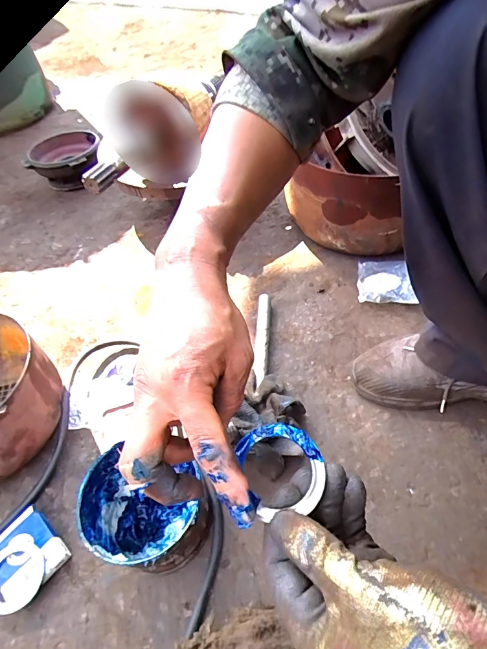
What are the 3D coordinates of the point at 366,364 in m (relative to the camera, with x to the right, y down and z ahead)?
(0.173, 0.056, 0.523)

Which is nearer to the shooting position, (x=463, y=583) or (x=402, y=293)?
(x=463, y=583)

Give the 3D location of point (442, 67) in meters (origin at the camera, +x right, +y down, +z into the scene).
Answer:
(0.117, -0.150, 0.219)

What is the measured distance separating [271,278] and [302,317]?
106 millimetres

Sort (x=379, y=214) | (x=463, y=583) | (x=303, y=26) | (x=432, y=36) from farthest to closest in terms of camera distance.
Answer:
(x=379, y=214) → (x=463, y=583) → (x=303, y=26) → (x=432, y=36)

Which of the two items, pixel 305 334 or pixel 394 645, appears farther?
pixel 305 334

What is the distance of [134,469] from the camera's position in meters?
0.23

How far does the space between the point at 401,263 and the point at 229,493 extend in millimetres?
555

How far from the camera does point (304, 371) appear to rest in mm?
557

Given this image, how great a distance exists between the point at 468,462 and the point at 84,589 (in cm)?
46.7

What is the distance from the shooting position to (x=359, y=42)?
0.788 ft

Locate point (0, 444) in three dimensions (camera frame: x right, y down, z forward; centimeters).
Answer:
(-27.8, 13.8, 42.8)

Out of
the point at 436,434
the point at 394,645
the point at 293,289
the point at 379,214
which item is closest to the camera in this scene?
the point at 394,645

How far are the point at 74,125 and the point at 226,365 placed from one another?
1260 mm

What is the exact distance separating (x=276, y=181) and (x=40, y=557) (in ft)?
1.52

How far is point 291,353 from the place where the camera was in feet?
1.90

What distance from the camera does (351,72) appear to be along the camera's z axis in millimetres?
267

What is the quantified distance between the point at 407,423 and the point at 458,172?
0.35 metres

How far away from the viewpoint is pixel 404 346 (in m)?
0.52

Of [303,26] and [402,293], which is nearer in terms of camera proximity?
[303,26]

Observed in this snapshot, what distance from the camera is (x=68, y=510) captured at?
1.504ft

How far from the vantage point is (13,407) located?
16.85 inches

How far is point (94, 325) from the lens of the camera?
2.132 ft
